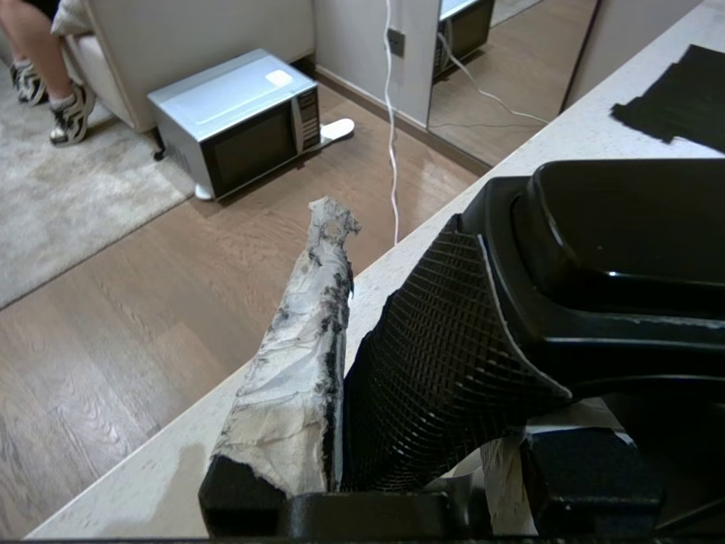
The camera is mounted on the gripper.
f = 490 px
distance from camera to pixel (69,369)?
1.40 meters.
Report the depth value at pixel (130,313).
1.52 meters.
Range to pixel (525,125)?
2.03 meters.
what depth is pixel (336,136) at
1.98 meters.
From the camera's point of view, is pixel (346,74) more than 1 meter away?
Yes.
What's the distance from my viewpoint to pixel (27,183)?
1.90 meters.
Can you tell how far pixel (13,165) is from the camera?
1.97 meters.
